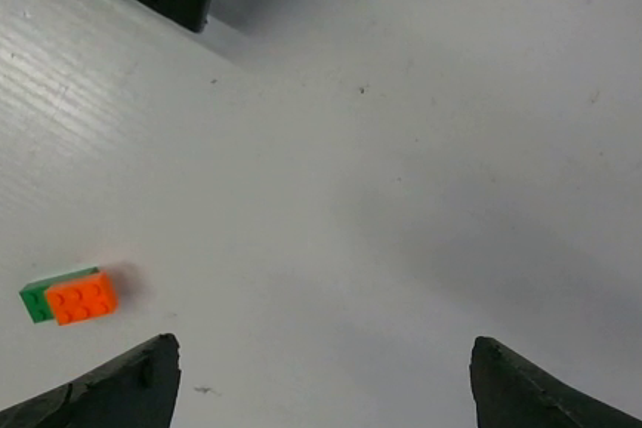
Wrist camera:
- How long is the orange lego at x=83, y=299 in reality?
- 2.6 centimeters.
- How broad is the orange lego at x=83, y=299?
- Around 1.8 centimeters, I'd say.
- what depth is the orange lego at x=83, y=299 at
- Approximately 24.0 centimeters.
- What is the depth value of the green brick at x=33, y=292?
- Looks like 24.7 centimeters.
